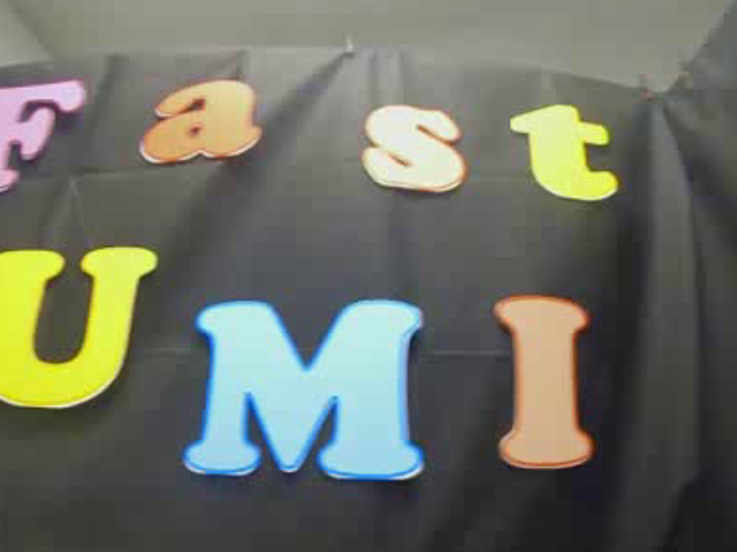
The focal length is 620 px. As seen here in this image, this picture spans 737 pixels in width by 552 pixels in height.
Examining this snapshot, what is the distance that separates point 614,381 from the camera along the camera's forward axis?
0.95 m

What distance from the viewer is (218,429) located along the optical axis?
0.87 m

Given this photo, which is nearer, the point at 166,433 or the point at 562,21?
the point at 166,433

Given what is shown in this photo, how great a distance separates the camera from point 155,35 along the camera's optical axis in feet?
7.54

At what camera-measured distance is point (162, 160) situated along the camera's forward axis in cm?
110.9

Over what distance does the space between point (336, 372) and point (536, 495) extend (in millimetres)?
373

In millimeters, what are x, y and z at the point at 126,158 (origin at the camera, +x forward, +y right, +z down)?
(1111, -444, -275)

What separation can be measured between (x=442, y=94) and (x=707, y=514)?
3.293 ft

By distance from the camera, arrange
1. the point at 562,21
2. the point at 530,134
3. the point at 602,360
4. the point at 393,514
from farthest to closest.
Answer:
1. the point at 562,21
2. the point at 530,134
3. the point at 602,360
4. the point at 393,514

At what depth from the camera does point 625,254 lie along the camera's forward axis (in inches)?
41.77

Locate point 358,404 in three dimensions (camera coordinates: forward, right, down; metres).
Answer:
(0.898, -0.013, 0.215)

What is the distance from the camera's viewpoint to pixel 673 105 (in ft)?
3.93

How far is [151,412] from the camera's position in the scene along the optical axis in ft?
2.88

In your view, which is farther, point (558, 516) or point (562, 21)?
point (562, 21)

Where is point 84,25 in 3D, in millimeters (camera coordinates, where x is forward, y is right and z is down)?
(2224, -1106, -1278)

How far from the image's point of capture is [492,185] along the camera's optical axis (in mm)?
1108

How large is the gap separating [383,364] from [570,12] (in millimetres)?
1891

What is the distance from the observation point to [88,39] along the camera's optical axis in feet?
7.51

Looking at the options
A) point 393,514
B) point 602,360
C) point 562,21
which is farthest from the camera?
point 562,21

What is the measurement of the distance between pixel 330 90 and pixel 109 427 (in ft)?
2.73

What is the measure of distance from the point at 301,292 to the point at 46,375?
1.442 ft

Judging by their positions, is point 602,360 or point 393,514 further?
point 602,360

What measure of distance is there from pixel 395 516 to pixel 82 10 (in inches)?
96.16
